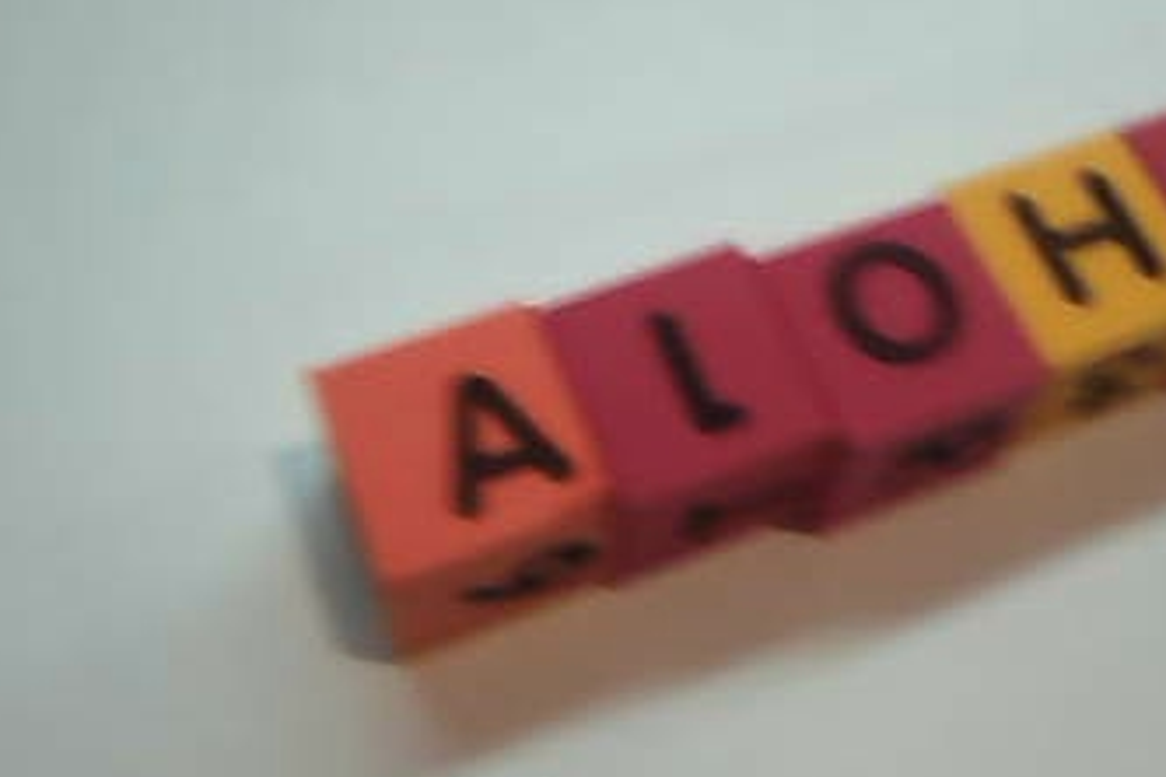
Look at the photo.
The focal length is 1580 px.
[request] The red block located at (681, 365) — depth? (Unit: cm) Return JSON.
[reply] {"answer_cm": 34.8}
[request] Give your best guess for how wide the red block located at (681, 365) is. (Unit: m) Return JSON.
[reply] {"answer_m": 0.048}
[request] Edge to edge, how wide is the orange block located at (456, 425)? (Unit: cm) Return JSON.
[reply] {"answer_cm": 5.1}
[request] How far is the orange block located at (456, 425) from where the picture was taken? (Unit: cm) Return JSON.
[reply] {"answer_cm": 33.7}
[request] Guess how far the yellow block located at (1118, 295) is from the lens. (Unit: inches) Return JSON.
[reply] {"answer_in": 14.4}
